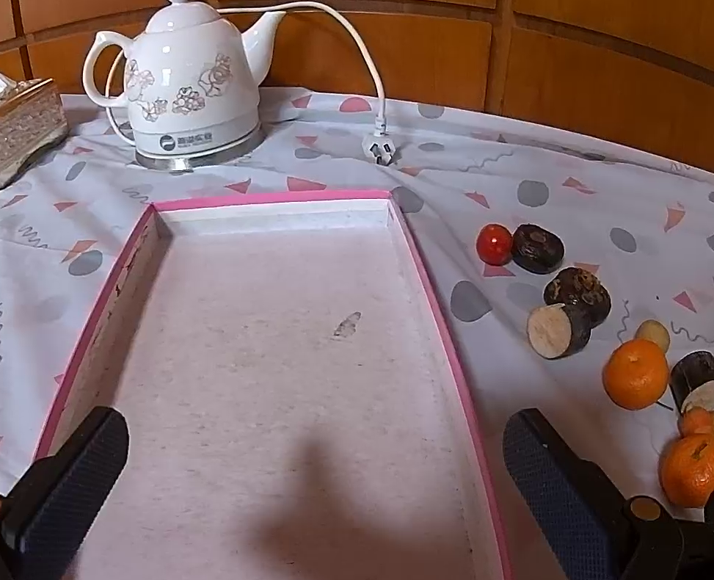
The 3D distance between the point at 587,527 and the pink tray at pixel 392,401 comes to 15.8cm.
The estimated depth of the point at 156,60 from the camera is 36.7cm.
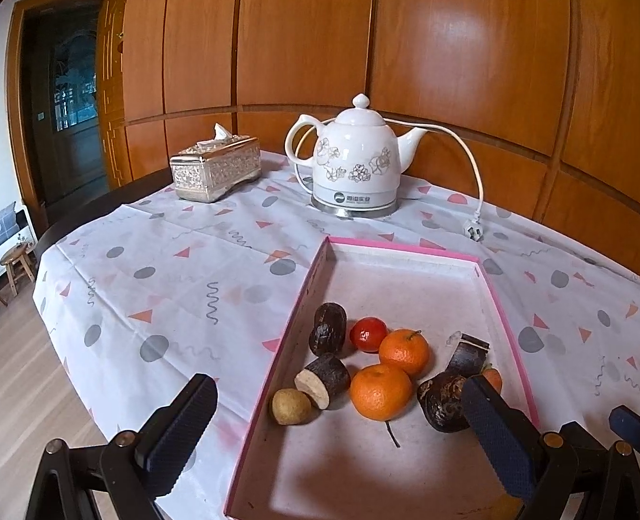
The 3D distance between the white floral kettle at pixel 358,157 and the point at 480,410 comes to 39.2cm.
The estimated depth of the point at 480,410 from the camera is 7.9cm.
